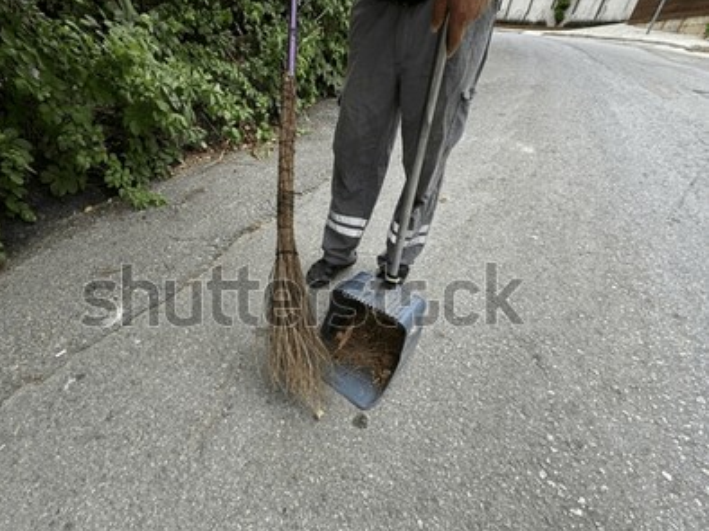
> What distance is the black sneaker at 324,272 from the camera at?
1414 millimetres
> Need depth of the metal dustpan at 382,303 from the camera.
1088 millimetres
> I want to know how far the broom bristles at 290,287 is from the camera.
1088 millimetres
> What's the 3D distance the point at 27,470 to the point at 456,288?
1166 millimetres
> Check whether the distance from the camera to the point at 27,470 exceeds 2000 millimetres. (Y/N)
N
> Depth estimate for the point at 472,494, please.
957 millimetres
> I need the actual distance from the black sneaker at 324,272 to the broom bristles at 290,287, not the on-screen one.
343 millimetres
